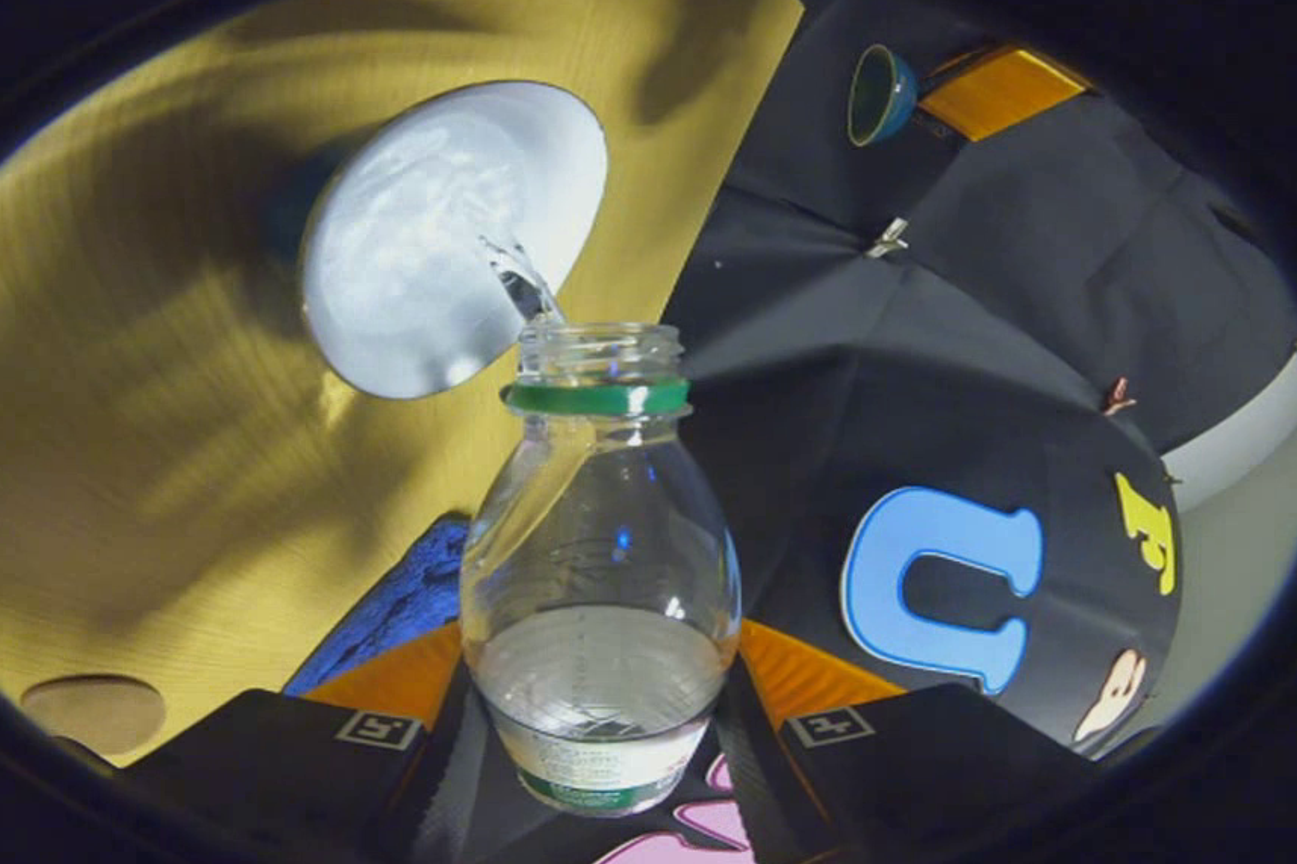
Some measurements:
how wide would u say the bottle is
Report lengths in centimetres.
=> 5.7 cm
